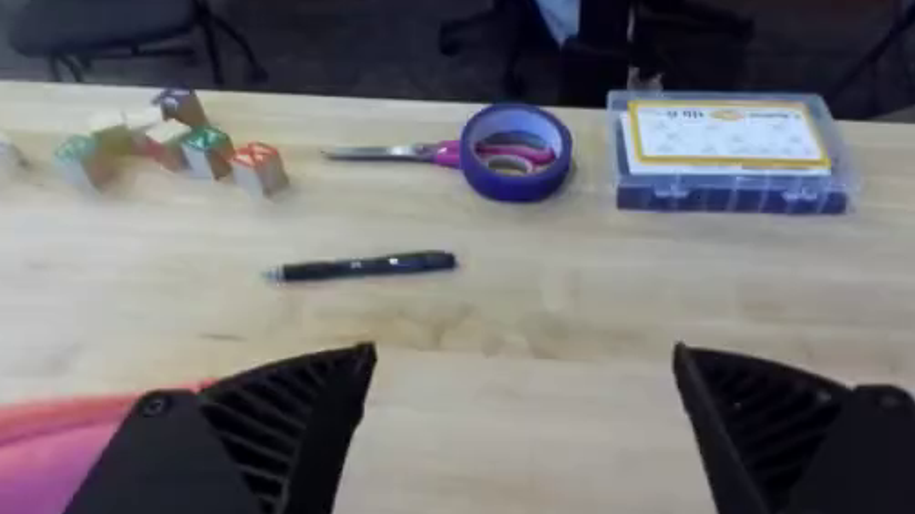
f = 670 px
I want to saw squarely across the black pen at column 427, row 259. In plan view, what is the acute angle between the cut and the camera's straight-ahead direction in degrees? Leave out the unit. 3
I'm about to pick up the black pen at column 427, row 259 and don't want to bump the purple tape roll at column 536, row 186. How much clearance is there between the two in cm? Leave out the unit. 7.4
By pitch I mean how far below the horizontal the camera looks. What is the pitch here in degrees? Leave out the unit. 44
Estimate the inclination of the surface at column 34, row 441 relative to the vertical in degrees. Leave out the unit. 67
